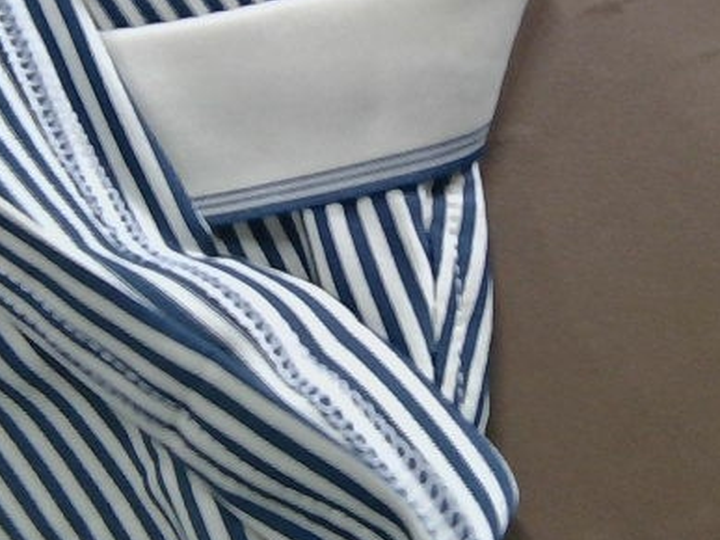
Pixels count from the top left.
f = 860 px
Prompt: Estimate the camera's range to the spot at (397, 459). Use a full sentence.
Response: Measured from the camera, the spot at (397, 459) is 14.8 centimetres away.

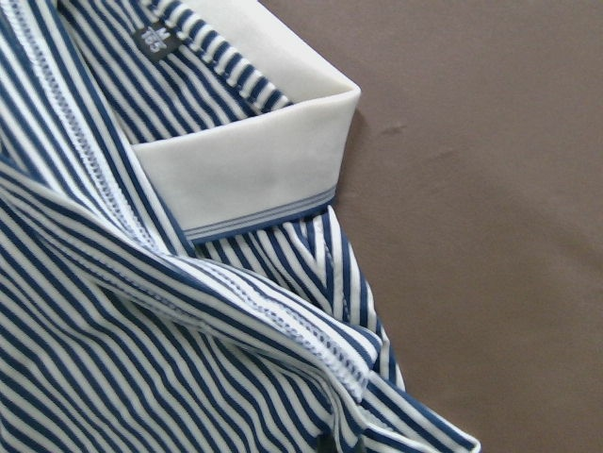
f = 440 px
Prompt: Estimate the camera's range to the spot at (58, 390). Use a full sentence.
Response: Measured from the camera, the spot at (58, 390) is 17.9 centimetres away.

